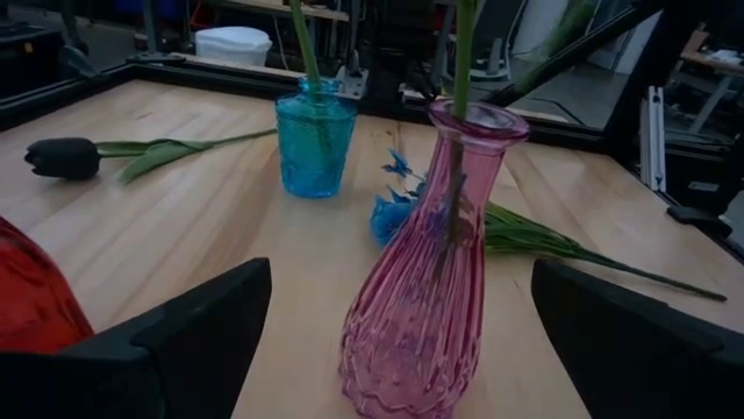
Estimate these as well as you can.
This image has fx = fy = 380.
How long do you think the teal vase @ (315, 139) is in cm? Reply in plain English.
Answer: 10.6 centimetres.
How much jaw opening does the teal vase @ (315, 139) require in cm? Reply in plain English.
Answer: Close to 6.2 centimetres.
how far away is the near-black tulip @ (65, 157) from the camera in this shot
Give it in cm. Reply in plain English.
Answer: 29.4 centimetres or so.
